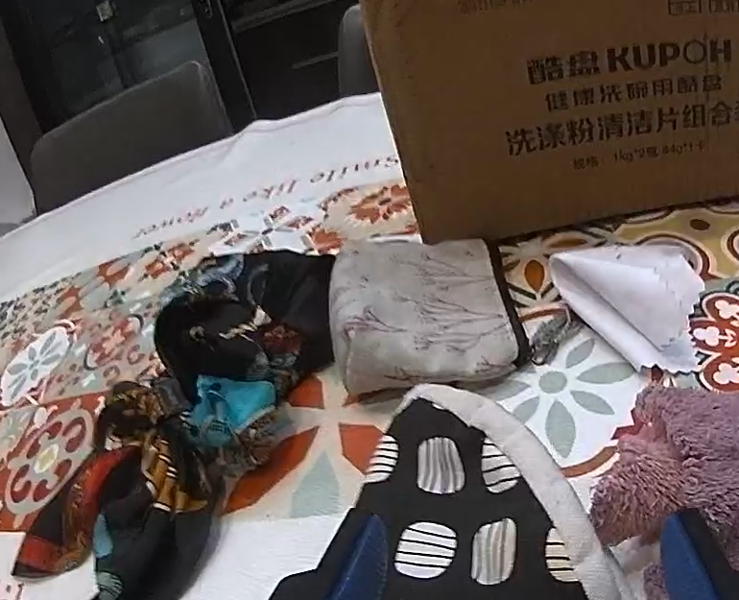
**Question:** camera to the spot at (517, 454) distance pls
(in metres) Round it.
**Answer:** about 0.14 m

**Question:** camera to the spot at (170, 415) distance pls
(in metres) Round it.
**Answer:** about 0.23 m

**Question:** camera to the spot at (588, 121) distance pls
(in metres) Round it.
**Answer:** about 0.26 m

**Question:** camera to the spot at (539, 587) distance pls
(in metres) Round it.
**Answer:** about 0.11 m

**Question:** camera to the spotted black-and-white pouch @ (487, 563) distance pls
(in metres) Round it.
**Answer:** about 0.13 m

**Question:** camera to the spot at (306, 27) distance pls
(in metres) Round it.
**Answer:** about 3.25 m

